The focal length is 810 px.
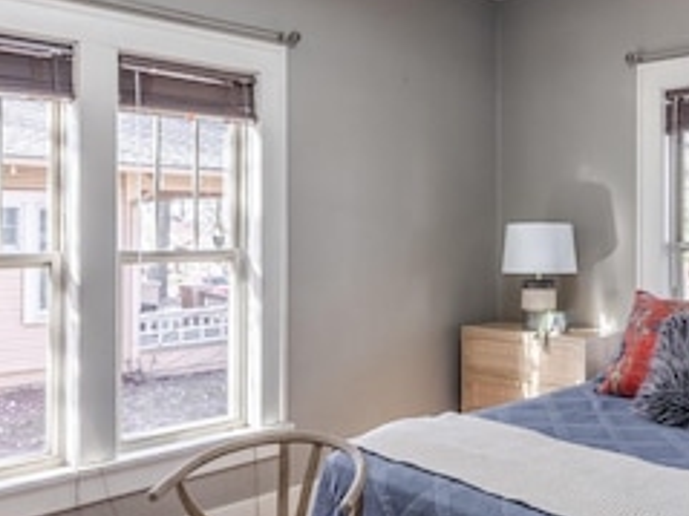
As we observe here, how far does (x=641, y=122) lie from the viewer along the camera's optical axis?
3.78 meters

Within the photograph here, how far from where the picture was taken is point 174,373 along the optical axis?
344 centimetres

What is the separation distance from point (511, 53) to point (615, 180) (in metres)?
1.01

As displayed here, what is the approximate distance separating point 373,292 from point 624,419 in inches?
62.5

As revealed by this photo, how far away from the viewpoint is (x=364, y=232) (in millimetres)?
3922

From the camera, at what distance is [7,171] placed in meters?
3.00

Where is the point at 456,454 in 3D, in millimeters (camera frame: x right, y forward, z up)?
(336, 2298, -560)

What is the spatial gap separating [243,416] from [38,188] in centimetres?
124

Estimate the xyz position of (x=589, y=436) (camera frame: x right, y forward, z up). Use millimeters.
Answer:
(785, 2476, -564)

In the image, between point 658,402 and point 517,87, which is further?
point 517,87

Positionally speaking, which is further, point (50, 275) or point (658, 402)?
point (50, 275)

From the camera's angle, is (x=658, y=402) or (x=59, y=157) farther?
(x=59, y=157)

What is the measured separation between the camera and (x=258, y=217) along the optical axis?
3.56 m

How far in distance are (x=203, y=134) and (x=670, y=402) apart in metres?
2.13

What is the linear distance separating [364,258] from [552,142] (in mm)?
1220

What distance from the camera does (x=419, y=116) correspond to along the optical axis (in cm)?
413

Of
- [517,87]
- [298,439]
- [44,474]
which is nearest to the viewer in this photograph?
[298,439]

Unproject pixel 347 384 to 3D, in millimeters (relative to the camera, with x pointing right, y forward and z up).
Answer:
(42, 3878, -600)

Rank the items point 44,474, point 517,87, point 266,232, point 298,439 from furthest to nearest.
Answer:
point 517,87
point 266,232
point 44,474
point 298,439

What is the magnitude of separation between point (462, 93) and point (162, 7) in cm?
172

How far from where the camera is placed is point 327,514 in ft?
7.73

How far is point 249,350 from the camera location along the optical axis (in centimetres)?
359

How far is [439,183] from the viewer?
4.22 meters
